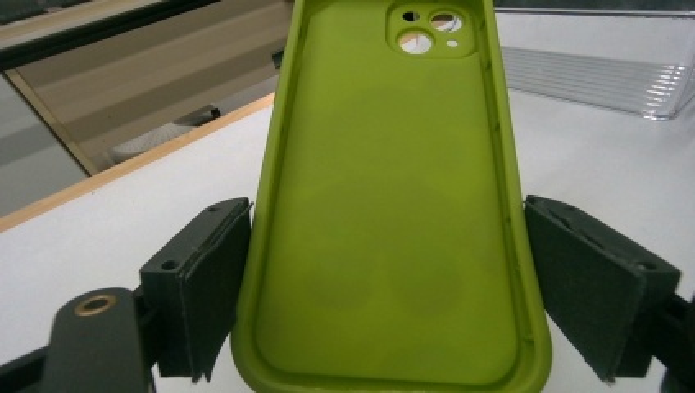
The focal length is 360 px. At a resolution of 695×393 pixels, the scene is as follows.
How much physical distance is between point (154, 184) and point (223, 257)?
1.052ft

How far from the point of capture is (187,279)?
60 mm

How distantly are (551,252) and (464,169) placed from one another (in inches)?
1.24

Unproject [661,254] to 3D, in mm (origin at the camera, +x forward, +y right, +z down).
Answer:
(175, 155, 29)

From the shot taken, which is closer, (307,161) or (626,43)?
(307,161)

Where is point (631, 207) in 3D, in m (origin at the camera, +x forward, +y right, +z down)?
(0.201, 0.162, 0.006)

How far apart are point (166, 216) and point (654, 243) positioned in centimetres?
33.2

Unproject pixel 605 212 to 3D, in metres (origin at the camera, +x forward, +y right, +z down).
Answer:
(0.203, 0.148, 0.009)

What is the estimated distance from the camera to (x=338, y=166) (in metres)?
0.102

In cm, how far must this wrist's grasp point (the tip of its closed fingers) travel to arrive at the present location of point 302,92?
4.9

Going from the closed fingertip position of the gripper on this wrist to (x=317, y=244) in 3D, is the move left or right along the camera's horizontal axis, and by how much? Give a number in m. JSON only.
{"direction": "left", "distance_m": 0.018}

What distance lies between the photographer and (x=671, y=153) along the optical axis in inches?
9.00

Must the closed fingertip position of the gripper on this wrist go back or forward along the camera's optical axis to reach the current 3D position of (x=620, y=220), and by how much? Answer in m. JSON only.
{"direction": "forward", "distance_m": 0.082}

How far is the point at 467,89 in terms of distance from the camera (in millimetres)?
115

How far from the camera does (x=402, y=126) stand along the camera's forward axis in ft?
0.352

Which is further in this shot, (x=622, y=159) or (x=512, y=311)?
(x=622, y=159)

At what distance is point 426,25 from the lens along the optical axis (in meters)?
0.138

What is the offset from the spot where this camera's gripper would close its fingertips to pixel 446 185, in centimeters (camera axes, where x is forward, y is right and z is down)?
(-1.6, 1.7, -1.0)

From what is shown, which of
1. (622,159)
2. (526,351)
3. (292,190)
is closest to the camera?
(526,351)

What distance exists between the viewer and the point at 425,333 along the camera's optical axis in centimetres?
8.1

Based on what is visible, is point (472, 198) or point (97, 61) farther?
point (97, 61)

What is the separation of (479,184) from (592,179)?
17.6cm

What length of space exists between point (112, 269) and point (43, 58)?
86.8 centimetres

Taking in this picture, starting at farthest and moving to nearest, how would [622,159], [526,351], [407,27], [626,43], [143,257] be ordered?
1. [626,43]
2. [143,257]
3. [622,159]
4. [407,27]
5. [526,351]

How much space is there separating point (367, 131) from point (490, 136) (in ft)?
0.118

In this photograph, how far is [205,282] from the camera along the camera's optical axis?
67 millimetres

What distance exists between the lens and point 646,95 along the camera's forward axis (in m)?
0.282
